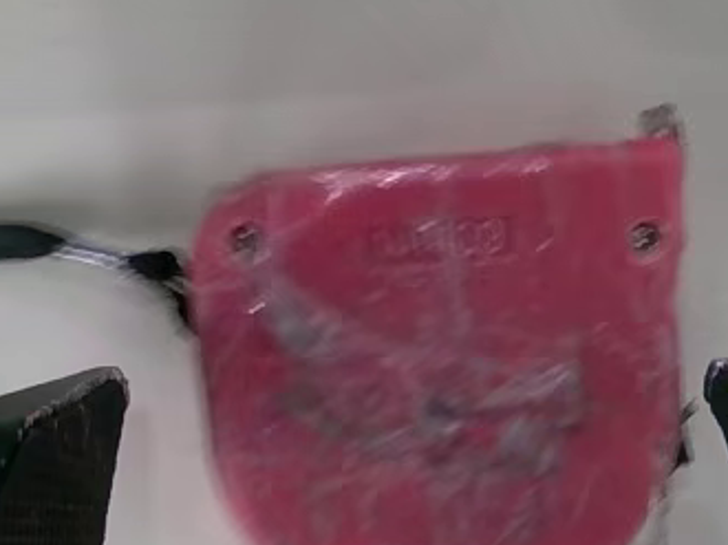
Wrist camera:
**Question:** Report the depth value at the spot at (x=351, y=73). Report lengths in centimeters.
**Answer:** approximately 10.6 centimeters

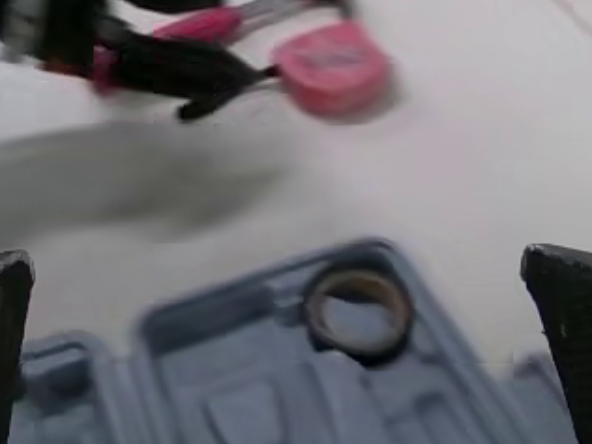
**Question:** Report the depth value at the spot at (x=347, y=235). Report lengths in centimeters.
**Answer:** approximately 33.8 centimeters

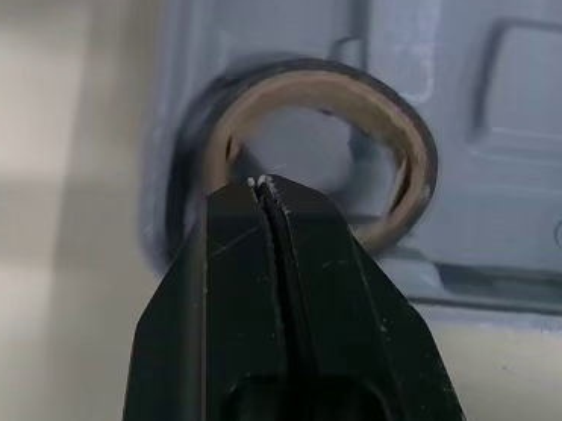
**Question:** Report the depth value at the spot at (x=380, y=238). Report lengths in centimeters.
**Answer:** approximately 11.3 centimeters

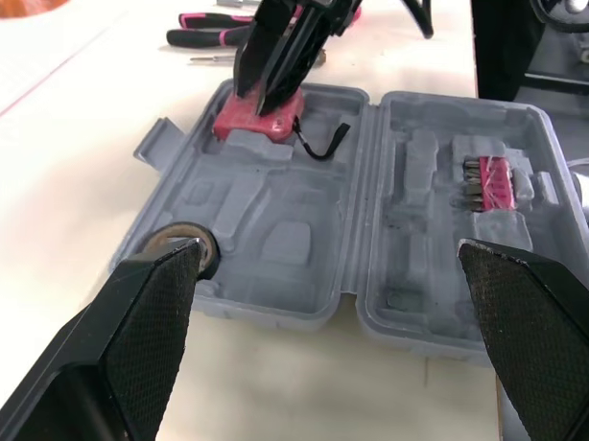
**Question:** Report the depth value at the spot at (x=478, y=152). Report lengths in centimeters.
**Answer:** approximately 25.2 centimeters

